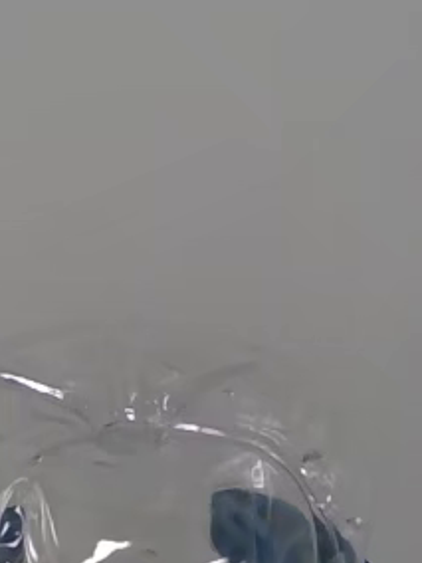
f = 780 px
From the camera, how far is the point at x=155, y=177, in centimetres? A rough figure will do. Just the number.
34
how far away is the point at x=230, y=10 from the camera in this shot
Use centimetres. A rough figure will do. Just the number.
30
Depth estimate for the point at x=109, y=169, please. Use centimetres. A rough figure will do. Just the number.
35
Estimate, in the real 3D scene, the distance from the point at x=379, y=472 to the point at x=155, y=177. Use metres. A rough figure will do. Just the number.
0.16
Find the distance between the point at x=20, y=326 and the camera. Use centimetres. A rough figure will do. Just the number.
39
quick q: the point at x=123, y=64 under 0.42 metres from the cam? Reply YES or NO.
YES
